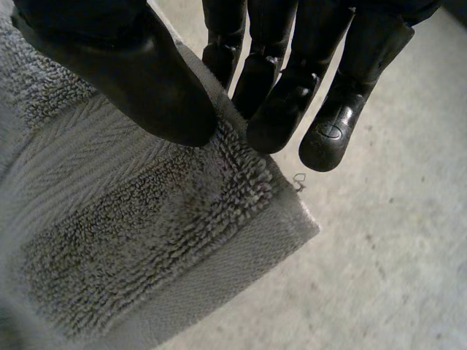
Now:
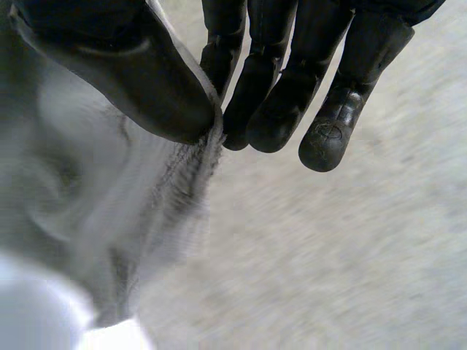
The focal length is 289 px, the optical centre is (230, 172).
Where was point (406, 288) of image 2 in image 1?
out of view
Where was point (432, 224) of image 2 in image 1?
[292, 326]
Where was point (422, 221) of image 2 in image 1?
[284, 324]
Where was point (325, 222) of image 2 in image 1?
[198, 336]
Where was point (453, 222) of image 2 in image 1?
[309, 322]
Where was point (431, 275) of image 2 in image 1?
out of view
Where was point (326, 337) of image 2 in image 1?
out of view
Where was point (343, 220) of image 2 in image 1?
[215, 332]
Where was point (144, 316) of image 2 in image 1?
out of view
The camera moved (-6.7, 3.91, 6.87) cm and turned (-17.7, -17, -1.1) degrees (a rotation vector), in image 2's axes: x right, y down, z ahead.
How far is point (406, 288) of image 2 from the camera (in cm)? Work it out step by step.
In image 1: out of view, so can't triangulate
Estimated depth ≈ 50.6 cm
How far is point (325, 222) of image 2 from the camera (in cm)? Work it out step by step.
In image 1: (198, 336)
Lens distortion: small
Corrected for the turn = (198, 336) rotated by (17.7, 17, 1.1) degrees = (282, 234)
Disparity in x = 282 − 325 = -43 px
Pixels from centre = 282 − 230 = 52 px
Depth = (focal length × move right − pixels from centre × move ahead) ÷ disparity = (289 × (-6.7) − 52 × 6.87) ÷ (-43) = (-1936.3 − 357.24) ÷ (-43) = -2293.54 ÷ (-43) = 53.3 cm
